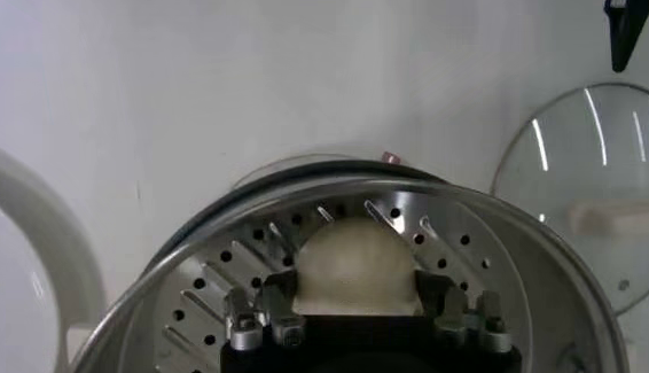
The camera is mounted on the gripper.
**Question:** How far back from the lens is the perforated floor seen at column 204, row 310? No need to be exact. Reply in plain English.
**Answer:** Depth: 9 in.

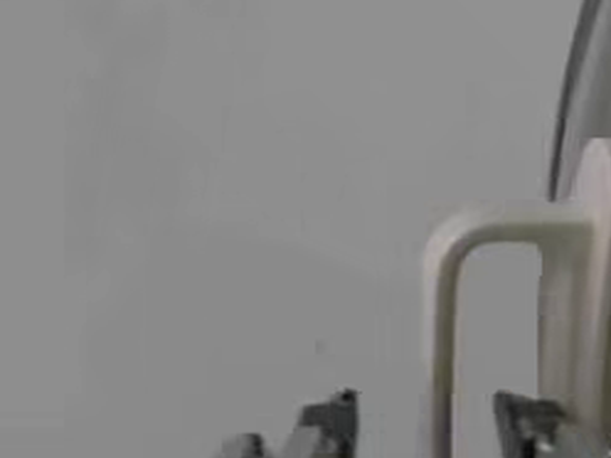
**Question:** How far back from the lens is the handle seen at column 513, row 296? No need to be exact. Reply in plain English.
**Answer:** Depth: 20 in.

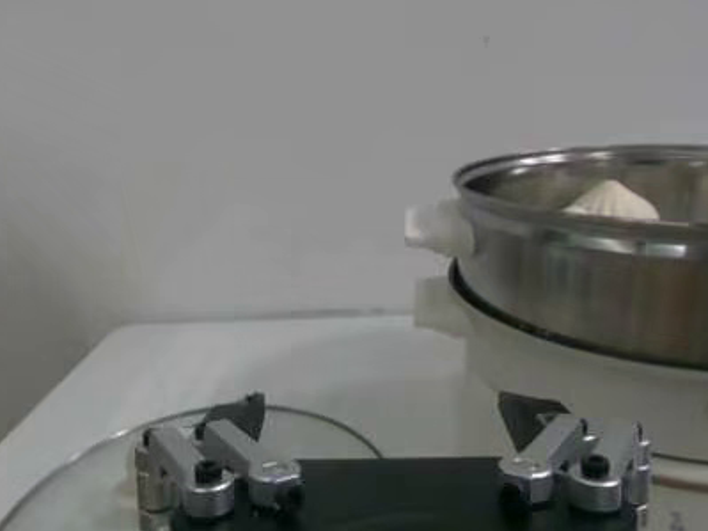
**Question:** How far back from the lens is the spot at pixel column 510, row 388? No need to be exact. Reply in plain English.
**Answer:** Depth: 14 in.

